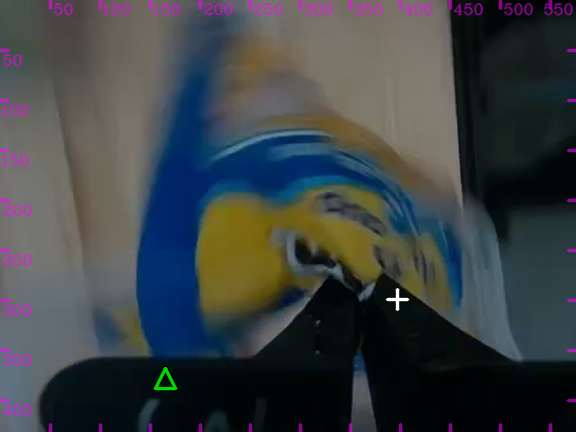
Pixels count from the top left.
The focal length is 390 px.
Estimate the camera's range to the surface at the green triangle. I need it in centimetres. About 3.5 cm
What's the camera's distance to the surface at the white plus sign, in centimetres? About 8.1 cm
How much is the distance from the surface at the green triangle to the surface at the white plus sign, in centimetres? About 5.7 cm
